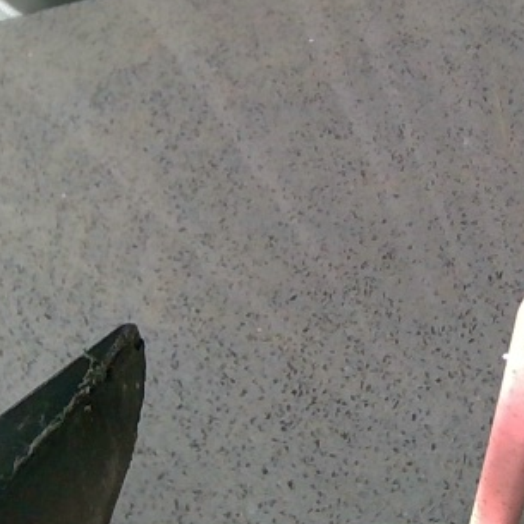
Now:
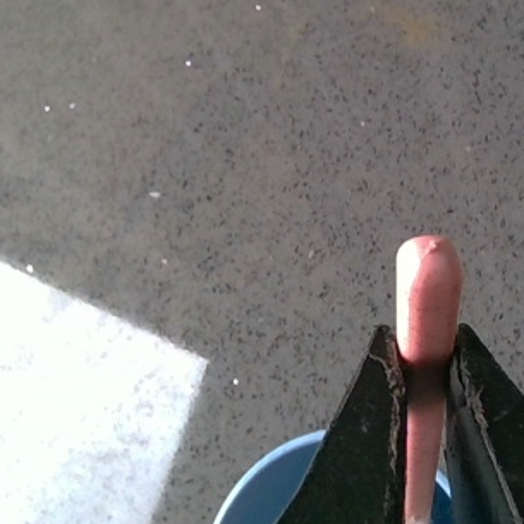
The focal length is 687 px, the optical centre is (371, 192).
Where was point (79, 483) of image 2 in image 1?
out of view
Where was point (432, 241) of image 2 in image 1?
moved
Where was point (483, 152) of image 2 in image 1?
out of view
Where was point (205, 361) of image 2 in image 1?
out of view
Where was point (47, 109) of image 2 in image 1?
out of view
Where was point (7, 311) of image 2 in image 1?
out of view
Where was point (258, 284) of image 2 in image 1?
out of view
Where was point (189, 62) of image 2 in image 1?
out of view
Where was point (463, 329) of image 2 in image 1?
on the gripper
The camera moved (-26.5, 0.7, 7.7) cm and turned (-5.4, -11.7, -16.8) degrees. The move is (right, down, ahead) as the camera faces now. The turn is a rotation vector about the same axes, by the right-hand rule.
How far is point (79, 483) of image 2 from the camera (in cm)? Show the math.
Same point in image 1: out of view, so can't triangulate
Estimated depth ≈ 30.9 cm
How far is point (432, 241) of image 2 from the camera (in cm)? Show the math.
Same point in image 1: it moved, so can't triangulate
Estimated depth ≈ 8.6 cm
